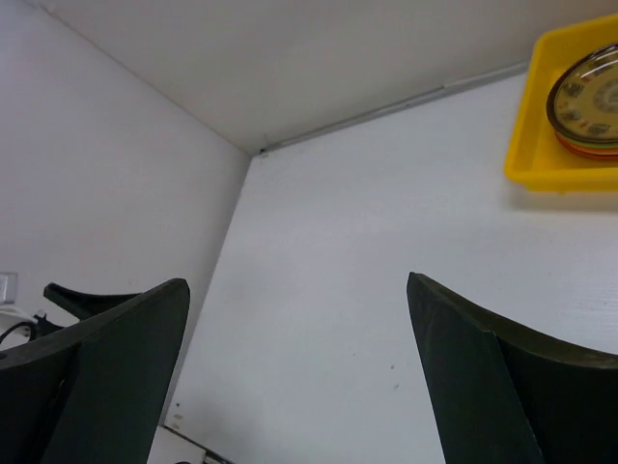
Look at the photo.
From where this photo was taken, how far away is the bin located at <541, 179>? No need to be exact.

18 in

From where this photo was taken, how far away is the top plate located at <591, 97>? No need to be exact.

19 in

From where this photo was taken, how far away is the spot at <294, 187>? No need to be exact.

35 in

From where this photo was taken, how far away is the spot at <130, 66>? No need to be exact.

34 in

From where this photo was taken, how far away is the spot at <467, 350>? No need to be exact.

4 in

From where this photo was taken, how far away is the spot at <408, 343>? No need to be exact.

21 in

